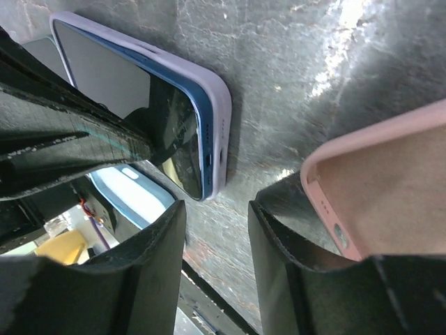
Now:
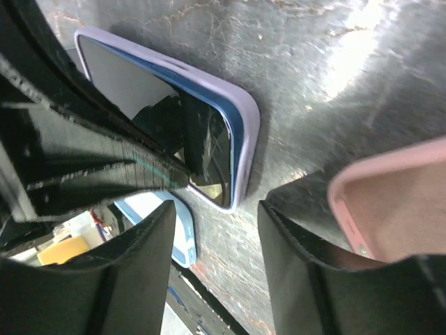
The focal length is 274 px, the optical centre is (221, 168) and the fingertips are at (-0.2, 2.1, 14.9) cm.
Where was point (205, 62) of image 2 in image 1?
[174, 45]
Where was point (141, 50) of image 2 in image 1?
[114, 34]
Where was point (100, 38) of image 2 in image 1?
[73, 22]
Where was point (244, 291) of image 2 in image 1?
[234, 275]
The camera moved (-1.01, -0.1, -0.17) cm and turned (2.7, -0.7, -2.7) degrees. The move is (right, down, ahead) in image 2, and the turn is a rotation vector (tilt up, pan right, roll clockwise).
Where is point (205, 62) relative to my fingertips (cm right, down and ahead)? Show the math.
Same point in image 1: (174, 45)
Lens distortion: small
Corrected for the turn = (174, 45) rotated by (-2.7, 0.7, 2.7) degrees = (184, 58)
Disparity in x = 184 - 205 = -21 px
Pixels from centre = 184 - 221 = -37 px
Depth = (focal length · move right - pixels from centre · move ahead) / disparity = (274 · (-1.01) - (-37) · (-0.17)) / (-21) = (-276.74 - 6.29) / (-21) = -283.03 / (-21) = 13.5 cm
Right of the camera = (x - centre x) · depth / focal length = (205 - 221) · 13.5 / 274 = -0.8 cm
Down from the camera = (y - centre y) · depth / focal length = (62 - 168) · 13.5 / 274 = -5.2 cm
Offset = (right, down, depth) - fingertips = (-0.8, -5.2, 13.5) - (-0.2, 2.1, 14.9) = (-0.6, -7.3, -1.4) cm
Between the fingers? no
